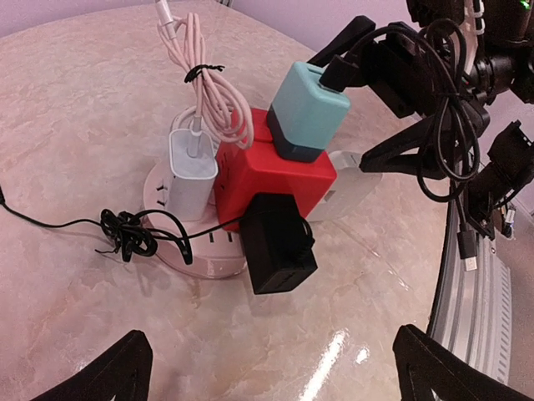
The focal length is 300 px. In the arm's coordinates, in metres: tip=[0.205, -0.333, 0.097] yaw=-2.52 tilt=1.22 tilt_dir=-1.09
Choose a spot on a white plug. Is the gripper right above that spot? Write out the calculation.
White plug: pixel (192, 171)
Where the gripper would land: (222, 378)
Offset right in the image: about -0.039 m
Offset up in the image: about 0.093 m
Image right, in the arm's axes = (cos(yaw), sin(yaw)) = (cos(-2.52), sin(-2.52)) = (-0.813, -0.582)
Image up, in the arm's axes = (-sin(yaw), cos(yaw)) = (0.582, -0.813)
Move = offset right * image right + offset up * image up = -0.039 * (-0.813, -0.582) + 0.093 * (0.582, -0.813) = (0.086, -0.053) m
Goal = tip + move = (0.205, -0.333) + (0.086, -0.053) = (0.291, -0.386) m
Distance to move = sqrt(0.086^2 + (-0.053)^2) = 0.101 m
Lined up (within 0.02 m)? 0.101 >= 0.02, so no
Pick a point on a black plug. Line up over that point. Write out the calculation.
Black plug: pixel (279, 251)
Where the gripper would land: (222, 378)
Offset right in the image: about 0.012 m
Offset up in the image: about 0.054 m
Image right, in the arm's axes = (cos(yaw), sin(yaw)) = (cos(-2.52), sin(-2.52)) = (-0.813, -0.582)
Image up, in the arm's axes = (-sin(yaw), cos(yaw)) = (0.582, -0.813)
Move = offset right * image right + offset up * image up = 0.012 * (-0.813, -0.582) + 0.054 * (0.582, -0.813) = (0.022, -0.051) m
Goal = tip + move = (0.205, -0.333) + (0.022, -0.051) = (0.227, -0.384) m
Distance to move = sqrt(0.022^2 + (-0.051)^2) = 0.056 m
Lined up to begin with (within 0.02 m)? 0.056 >= 0.02, so no
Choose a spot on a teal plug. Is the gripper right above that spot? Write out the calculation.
Teal plug: pixel (304, 109)
Where the gripper would land: (222, 378)
Offset right in the image: about 0.008 m
Offset up in the image: about 0.104 m
Image right, in the arm's axes = (cos(yaw), sin(yaw)) = (cos(-2.52), sin(-2.52)) = (-0.813, -0.582)
Image up, in the arm's axes = (-sin(yaw), cos(yaw)) = (0.582, -0.813)
Move = offset right * image right + offset up * image up = 0.008 * (-0.813, -0.582) + 0.104 * (0.582, -0.813) = (0.054, -0.089) m
Goal = tip + move = (0.205, -0.333) + (0.054, -0.089) = (0.259, -0.422) m
Distance to move = sqrt(0.054^2 + (-0.089)^2) = 0.104 m
Lined up (within 0.02 m)? 0.104 >= 0.02, so no
